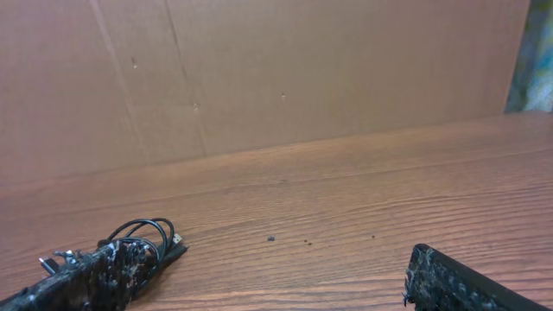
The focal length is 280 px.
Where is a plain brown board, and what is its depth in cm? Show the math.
Location: (309, 70)
Edge pixels: (192, 77), (510, 77)
Span in pixels = 510 - 192 = 318 px
Physical span ≈ 66.8 cm
Depth = focal length × physical span / span in pixels = 280 × 66.8 / 318 = 58.8 cm
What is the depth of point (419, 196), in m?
0.401
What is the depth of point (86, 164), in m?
0.667
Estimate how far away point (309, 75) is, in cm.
58.2
